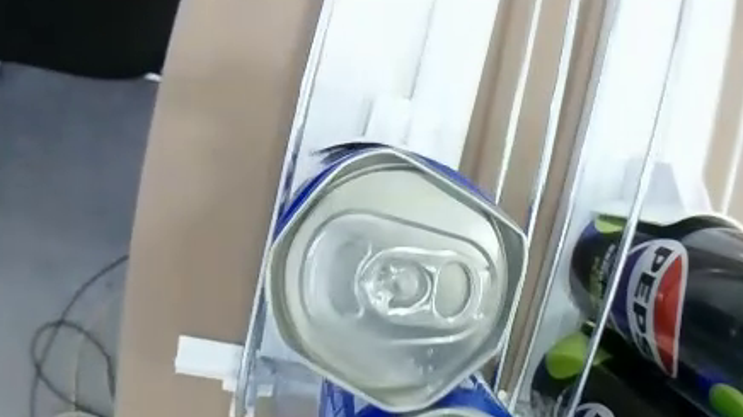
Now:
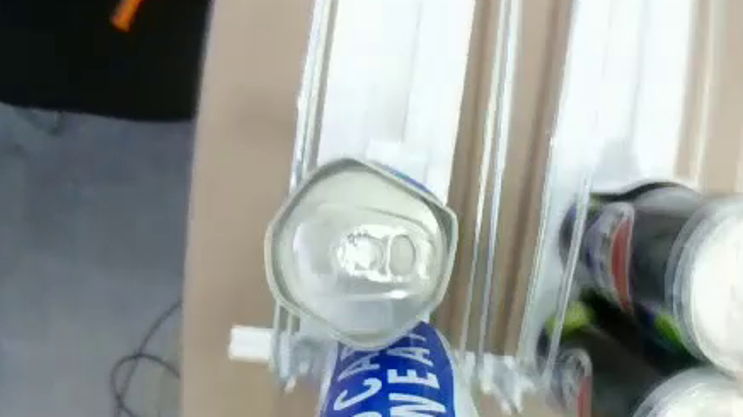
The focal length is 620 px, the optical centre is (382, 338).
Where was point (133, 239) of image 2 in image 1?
[65, 201]
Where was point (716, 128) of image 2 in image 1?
[742, 158]
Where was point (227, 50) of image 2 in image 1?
[206, 1]
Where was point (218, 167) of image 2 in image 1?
[180, 142]
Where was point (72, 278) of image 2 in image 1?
out of view
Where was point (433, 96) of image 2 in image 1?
[447, 84]
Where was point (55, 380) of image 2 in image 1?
out of view
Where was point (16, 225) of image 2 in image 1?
out of view
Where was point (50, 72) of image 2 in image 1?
out of view
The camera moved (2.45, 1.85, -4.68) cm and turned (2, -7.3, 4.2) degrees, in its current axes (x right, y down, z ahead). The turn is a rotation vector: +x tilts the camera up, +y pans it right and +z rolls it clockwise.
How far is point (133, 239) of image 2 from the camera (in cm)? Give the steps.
In image 1: (65, 201)
Lens distortion: too large to triangulate
Depth by eye ~ 119.8 cm
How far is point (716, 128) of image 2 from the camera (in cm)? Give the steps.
In image 1: (742, 158)
Lens distortion: too large to triangulate
Depth by eye ~ 29.3 cm
